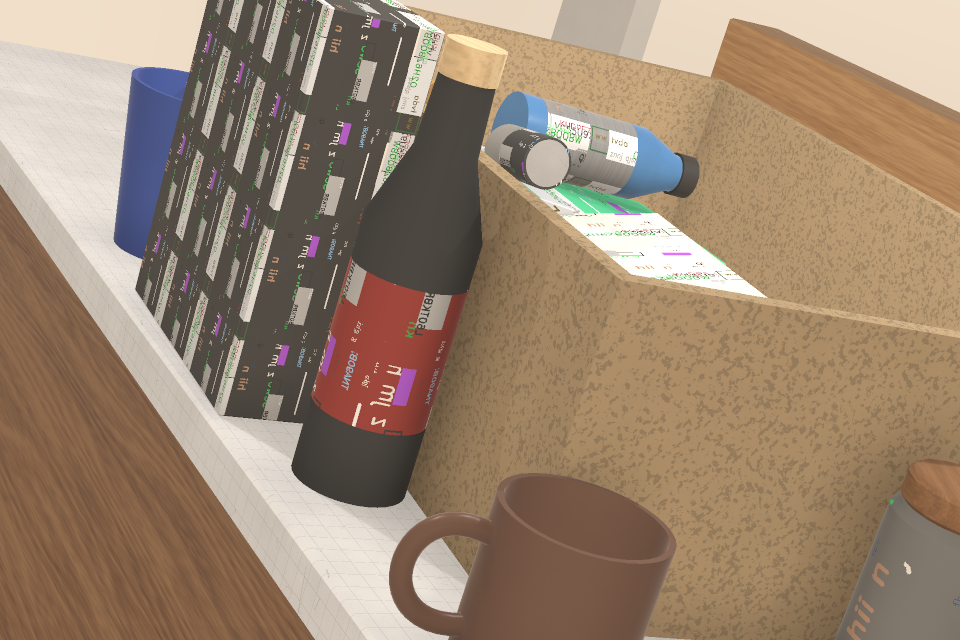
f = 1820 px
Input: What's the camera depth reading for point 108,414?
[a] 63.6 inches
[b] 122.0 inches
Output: [b] 122.0 inches
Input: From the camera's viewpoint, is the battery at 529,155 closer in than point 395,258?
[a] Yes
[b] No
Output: [b] No
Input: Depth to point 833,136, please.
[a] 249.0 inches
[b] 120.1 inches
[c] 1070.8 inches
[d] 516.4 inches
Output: [b] 120.1 inches
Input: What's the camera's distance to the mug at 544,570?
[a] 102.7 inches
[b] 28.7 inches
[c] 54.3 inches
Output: [b] 28.7 inches
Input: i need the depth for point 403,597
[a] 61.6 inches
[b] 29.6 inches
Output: [b] 29.6 inches
